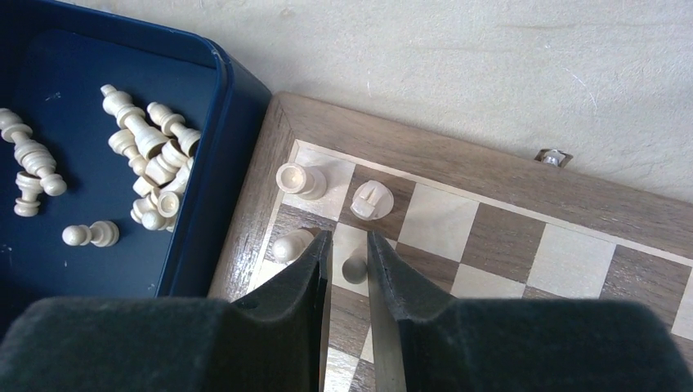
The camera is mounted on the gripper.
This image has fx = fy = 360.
**Question:** How far apart sideways are the gripper tips and the dark blue tray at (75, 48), and in what direction? Use inches.
**Answer:** left by 7.1

**Question:** Distance the end effector must still advance to draw level with the dark blue tray? Use inches.
**Answer:** 5.5

**Question:** What's the range from the camera to the board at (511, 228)? Use inches.
**Answer:** 6.4

**Question:** How far is the board laterally from where the fingertips are? Use inches.
**Answer:** right by 2.9

